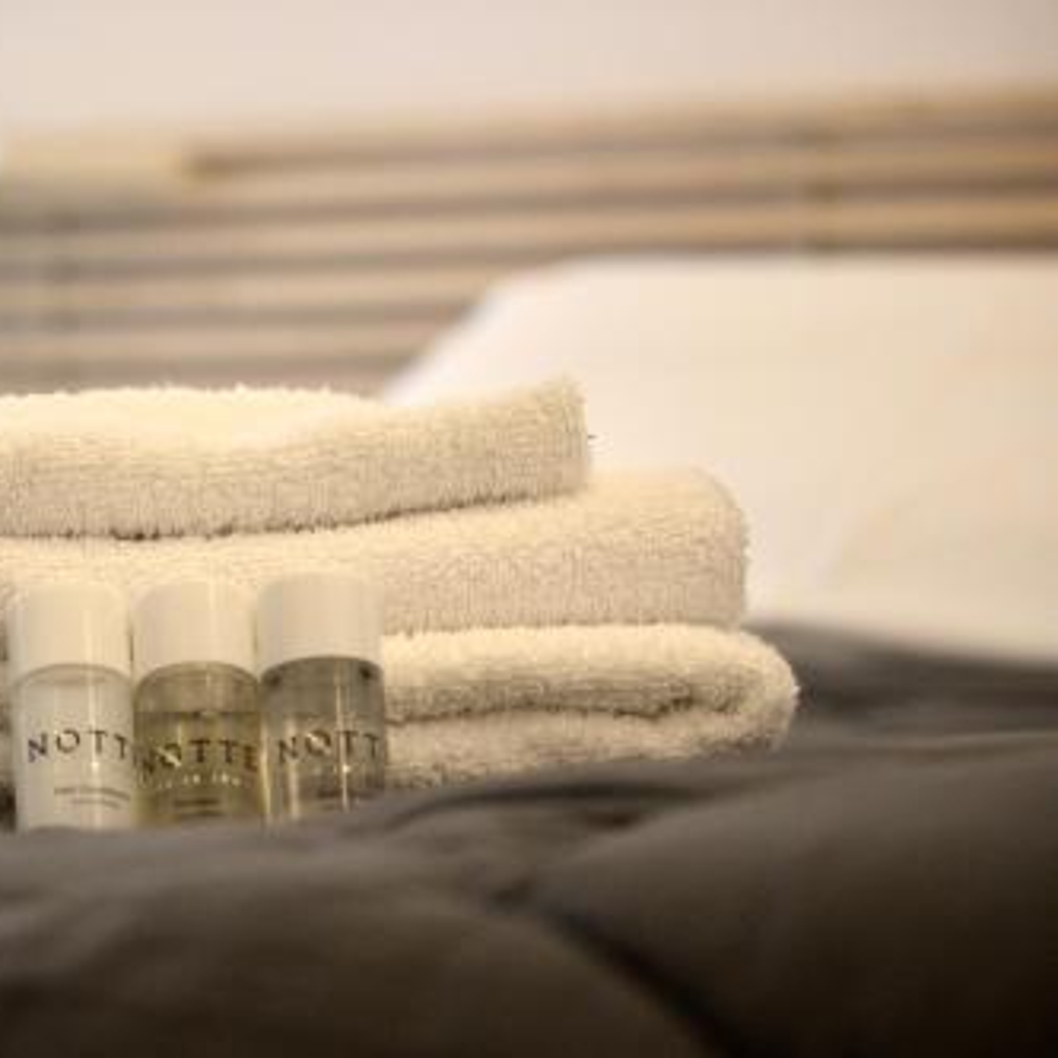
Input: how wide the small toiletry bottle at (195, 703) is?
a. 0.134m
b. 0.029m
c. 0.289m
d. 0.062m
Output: b.
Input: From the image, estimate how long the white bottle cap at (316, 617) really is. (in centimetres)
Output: 2.9cm.
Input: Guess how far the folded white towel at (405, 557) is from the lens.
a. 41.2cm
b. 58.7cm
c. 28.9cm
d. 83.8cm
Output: d.
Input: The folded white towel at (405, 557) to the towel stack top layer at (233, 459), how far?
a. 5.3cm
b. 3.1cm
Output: a.
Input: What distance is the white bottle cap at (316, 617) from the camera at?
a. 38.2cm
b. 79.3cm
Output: b.
